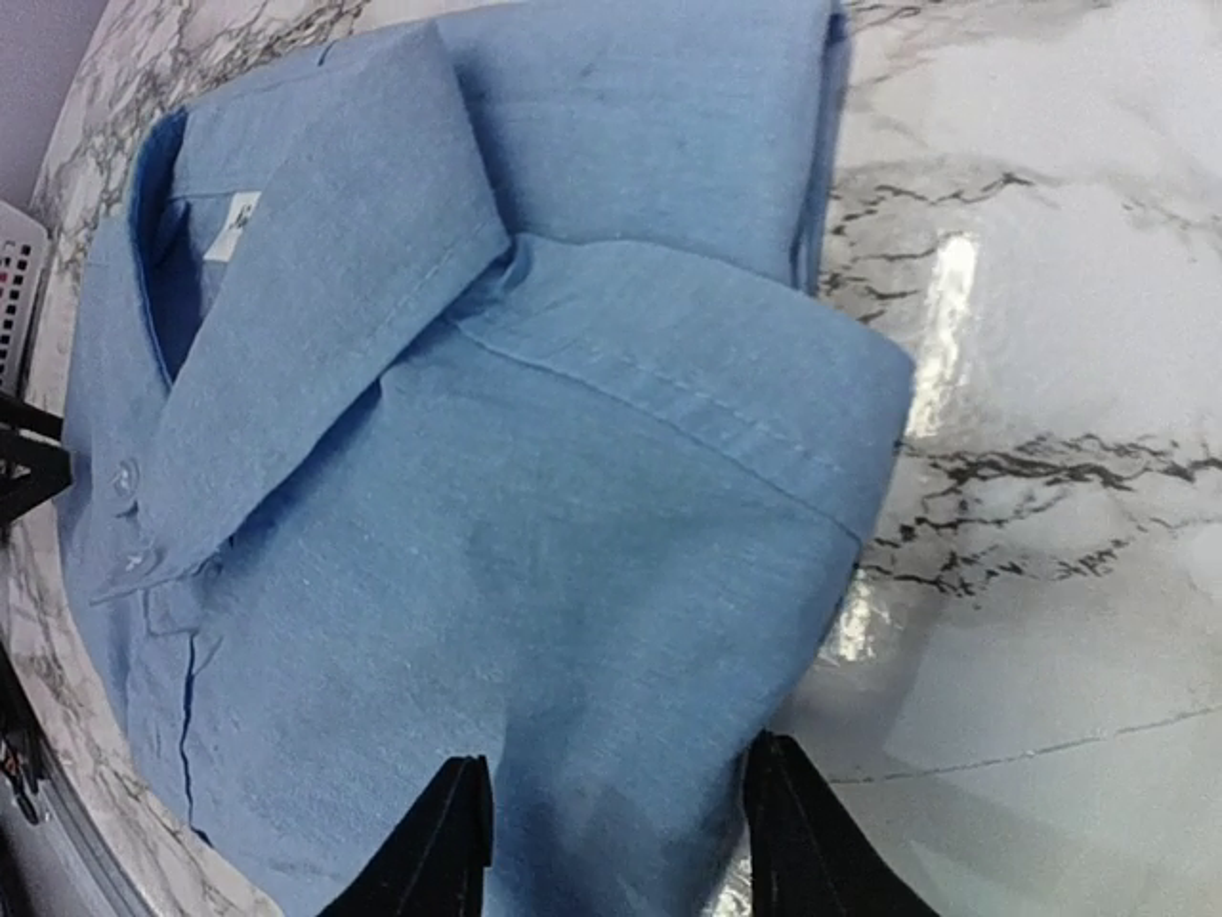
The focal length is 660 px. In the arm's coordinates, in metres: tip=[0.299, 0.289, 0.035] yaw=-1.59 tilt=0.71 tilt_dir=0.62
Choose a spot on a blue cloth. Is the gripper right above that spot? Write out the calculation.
Blue cloth: pixel (499, 463)
Going straight down, the gripper lands at: (605, 785)
Error right in the picture ≈ -0.016 m
Error up in the picture ≈ 0.051 m
Picture right, in the arm's axes = (cos(yaw), sin(yaw)) = (cos(-1.59), sin(-1.59)) = (-0.019, -1.000)
Picture up, in the arm's axes = (-sin(yaw), cos(yaw)) = (1.000, -0.019)
Move = error right × picture right + error up × picture up = -0.016 × (-0.019, -1.000) + 0.051 × (1.000, -0.019) = (0.051, 0.015) m
New position = tip + move = (0.299, 0.289) + (0.051, 0.015) = (0.350, 0.304) m
Distance to move = √(0.051² + 0.015²) = 0.053 m
Lined up (within 0.02 m)? 0.053 ≥ 0.02, so no
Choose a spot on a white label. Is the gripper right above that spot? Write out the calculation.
White label: pixel (239, 201)
Going straight down, the gripper lands at: (605, 785)
Error right in the picture ≈ -0.098 m
Error up in the picture ≈ 0.122 m
Picture right, in the arm's axes = (cos(yaw), sin(yaw)) = (cos(-1.59), sin(-1.59)) = (-0.019, -1.000)
Picture up, in the arm's axes = (-sin(yaw), cos(yaw)) = (1.000, -0.019)
Move = error right × picture right + error up × picture up = -0.098 × (-0.019, -1.000) + 0.122 × (1.000, -0.019) = (0.124, 0.096) m
New position = tip + move = (0.299, 0.289) + (0.124, 0.096) = (0.423, 0.385) m
Distance to move = √(0.124² + 0.096²) = 0.157 m
Lined up (within 0.02 m)? 0.157 ≥ 0.02, so no
